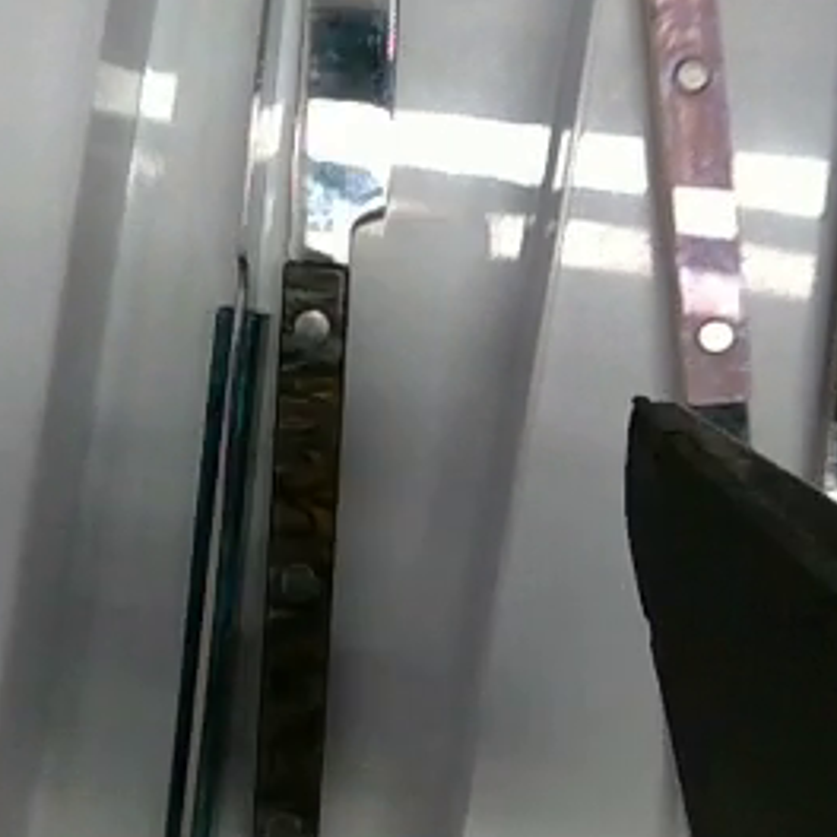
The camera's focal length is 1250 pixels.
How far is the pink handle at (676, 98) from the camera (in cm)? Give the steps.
Real size ≈ 1.4 cm
Endpoints: (647, 100), (722, 95)
Size in pixels = √((722 − 647)² + (100 − 95)²) = 75 px
Depth = focal length × real size ÷ size in pixels = 1250 × 1.4 ÷ 75 = 23.3 cm
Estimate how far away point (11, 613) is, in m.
0.238
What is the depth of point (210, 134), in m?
0.235
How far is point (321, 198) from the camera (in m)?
0.233
